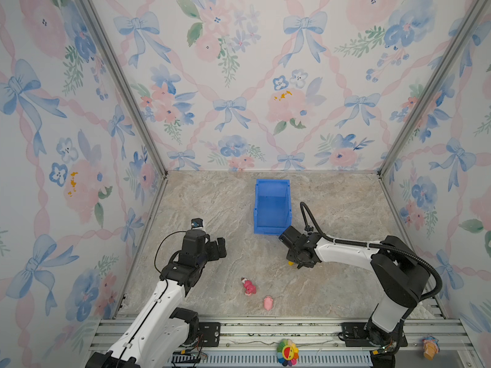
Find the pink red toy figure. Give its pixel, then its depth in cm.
(250, 289), 81.9 cm
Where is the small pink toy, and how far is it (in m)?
(268, 302), 0.805 m
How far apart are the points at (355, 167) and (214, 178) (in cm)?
76.0
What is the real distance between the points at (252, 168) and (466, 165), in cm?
87.1
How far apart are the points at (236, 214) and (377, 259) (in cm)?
68.1
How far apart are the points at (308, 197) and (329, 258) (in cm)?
52.1
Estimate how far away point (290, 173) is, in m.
1.225
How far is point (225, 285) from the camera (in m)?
0.860
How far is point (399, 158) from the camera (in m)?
1.121
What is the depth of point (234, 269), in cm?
89.8
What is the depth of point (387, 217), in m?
1.051
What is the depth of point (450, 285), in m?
0.818
